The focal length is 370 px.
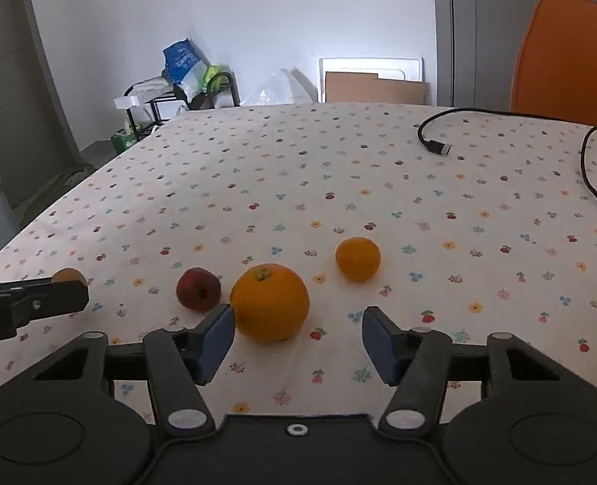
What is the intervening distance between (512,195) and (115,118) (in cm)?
252.9

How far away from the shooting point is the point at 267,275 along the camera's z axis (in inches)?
6.89

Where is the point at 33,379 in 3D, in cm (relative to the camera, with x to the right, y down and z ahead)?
(-5.8, 3.1, 6.2)

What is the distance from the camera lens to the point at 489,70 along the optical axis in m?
1.271

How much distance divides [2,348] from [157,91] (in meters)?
1.861

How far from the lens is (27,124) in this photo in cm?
196.0

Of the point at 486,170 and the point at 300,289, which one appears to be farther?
the point at 486,170

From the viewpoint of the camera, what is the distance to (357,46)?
56.86 inches

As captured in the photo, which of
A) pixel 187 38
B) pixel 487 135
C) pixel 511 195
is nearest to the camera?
pixel 511 195

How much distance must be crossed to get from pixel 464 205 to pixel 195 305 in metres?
0.189

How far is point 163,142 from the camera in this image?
0.423m

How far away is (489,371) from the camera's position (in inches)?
2.83

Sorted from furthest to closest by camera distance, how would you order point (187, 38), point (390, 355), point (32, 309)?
point (187, 38) > point (32, 309) > point (390, 355)

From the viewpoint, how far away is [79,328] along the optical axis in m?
0.204

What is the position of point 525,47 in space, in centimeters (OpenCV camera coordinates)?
(33.6, -28.3, 41.7)

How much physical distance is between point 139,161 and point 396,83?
4.327ft

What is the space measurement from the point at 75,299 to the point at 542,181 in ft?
1.099

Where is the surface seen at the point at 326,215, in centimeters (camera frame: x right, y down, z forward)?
(2.0, -1.8, 25.8)

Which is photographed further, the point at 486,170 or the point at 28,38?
the point at 28,38

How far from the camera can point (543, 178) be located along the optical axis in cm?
25.5

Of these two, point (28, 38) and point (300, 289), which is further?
point (28, 38)

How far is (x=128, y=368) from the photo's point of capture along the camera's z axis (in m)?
0.084

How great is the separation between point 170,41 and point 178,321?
2000mm
